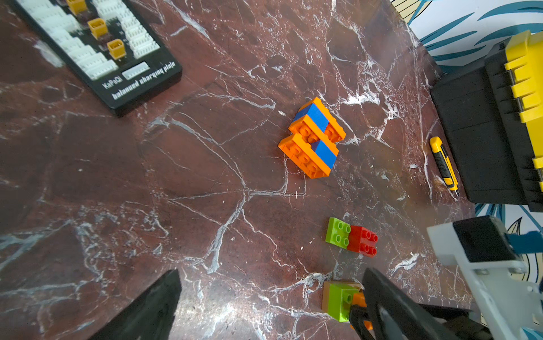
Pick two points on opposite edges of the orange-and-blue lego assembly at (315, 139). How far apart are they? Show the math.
True size ≈ 7.5 cm
Edge pixels: (294, 162), (335, 120)
Apparent size = √((335 − 294)² + (162 − 120)²) = 59 px
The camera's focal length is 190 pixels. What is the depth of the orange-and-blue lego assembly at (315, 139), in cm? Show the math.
Distance = focal length × true size ÷ apparent size = 190 × 7.5 ÷ 59 = 24.2 cm
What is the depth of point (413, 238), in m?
0.37
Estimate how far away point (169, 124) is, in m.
0.18
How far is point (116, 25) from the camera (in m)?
0.15
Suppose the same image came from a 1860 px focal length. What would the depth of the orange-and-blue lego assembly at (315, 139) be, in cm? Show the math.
Distance = focal length × true size ÷ apparent size = 1860 × 7.5 ÷ 59 = 236.4 cm
